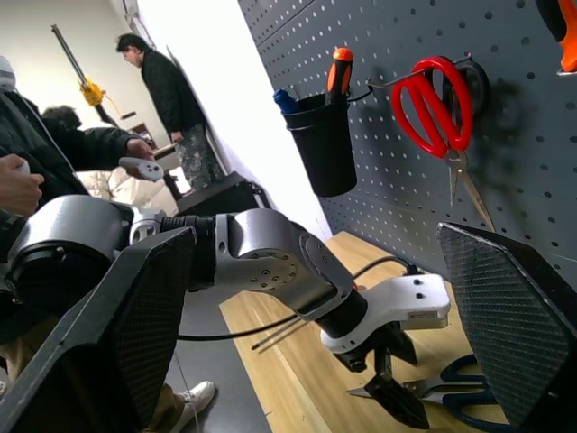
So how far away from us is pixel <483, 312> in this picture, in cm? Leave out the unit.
8.2

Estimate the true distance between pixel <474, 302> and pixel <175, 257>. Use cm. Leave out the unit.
7.4

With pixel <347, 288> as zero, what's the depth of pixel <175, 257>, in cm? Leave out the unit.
-23.3

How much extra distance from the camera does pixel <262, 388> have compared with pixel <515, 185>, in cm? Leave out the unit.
13.1

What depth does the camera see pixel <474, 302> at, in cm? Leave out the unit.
8.6

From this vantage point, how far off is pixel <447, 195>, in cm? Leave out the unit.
39.8

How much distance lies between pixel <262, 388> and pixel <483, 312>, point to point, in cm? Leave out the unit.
42.2

